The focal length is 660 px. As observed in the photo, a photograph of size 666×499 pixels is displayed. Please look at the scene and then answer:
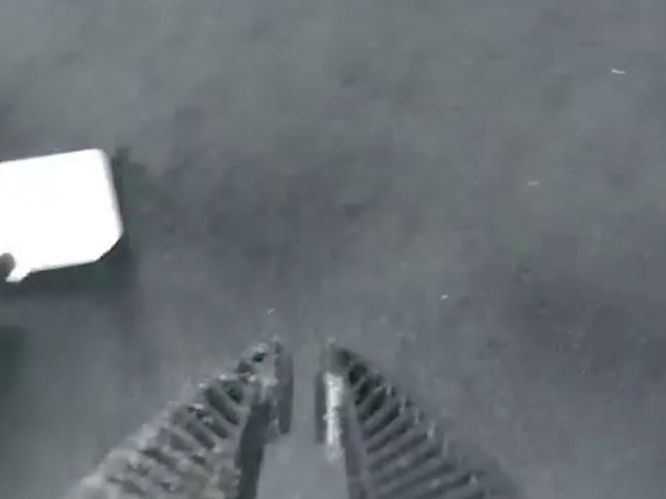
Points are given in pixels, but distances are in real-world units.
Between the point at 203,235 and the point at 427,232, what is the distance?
7.2 centimetres

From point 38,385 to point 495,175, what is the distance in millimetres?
163

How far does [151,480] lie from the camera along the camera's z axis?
0.089m

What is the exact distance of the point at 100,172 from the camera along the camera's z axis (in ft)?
0.662

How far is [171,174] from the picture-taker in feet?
0.690

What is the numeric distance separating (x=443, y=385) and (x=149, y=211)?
11.0 centimetres

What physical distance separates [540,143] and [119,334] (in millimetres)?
148

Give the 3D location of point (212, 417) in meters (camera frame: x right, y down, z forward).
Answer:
(-0.019, 0.027, 0.104)

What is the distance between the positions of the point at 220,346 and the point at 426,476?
0.434 ft

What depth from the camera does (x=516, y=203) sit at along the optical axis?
0.210 metres

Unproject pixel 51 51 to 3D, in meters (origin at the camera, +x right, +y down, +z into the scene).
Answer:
(-0.088, -0.062, 0.208)

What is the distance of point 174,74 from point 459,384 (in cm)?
13.5

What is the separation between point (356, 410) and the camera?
0.108m

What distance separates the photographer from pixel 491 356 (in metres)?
0.213

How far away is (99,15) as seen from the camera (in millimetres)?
208

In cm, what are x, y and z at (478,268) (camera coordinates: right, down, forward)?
(4.7, 0.6, 21.1)

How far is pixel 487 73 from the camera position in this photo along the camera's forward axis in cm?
20.7

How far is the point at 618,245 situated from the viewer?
8.27 inches
